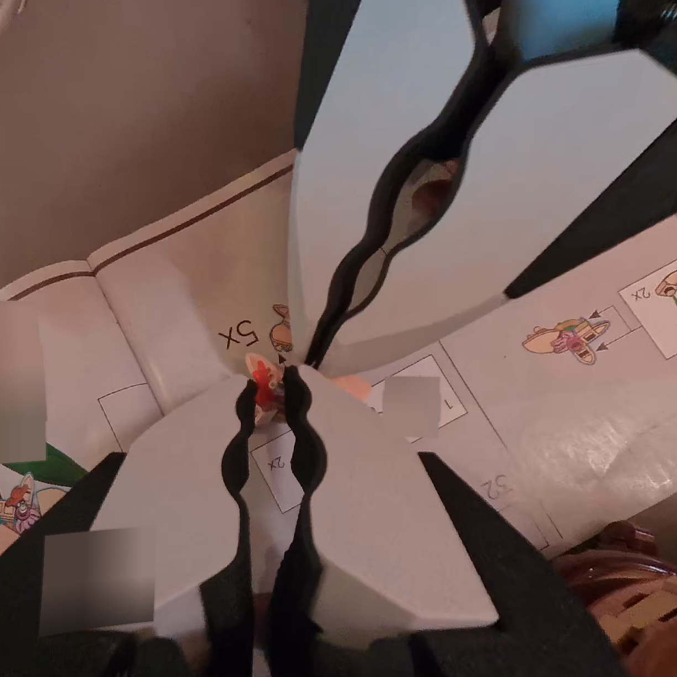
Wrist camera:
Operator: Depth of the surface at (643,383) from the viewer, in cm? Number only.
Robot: 17.1
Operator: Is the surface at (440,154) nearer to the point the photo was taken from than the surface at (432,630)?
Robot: No.
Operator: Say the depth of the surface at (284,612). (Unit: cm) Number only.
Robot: 13.4
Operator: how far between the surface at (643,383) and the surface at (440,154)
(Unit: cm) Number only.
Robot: 11.2
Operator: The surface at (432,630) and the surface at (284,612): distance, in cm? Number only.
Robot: 9.6
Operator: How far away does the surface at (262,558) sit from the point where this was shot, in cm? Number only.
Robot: 14.1
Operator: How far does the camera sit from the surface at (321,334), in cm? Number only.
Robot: 12.7
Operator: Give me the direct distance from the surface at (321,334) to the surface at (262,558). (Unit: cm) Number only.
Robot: 8.0
